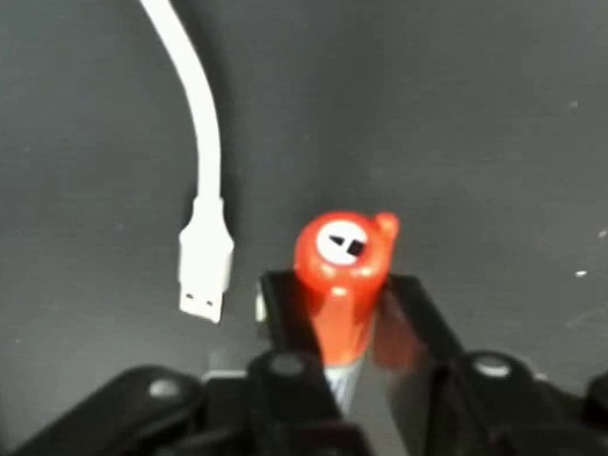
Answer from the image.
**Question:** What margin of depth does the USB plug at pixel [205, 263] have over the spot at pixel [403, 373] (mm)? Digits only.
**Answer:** 65

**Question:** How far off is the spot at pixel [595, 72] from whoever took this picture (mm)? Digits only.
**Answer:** 204

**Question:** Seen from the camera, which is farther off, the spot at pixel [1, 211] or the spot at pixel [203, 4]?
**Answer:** spot at pixel [1, 211]

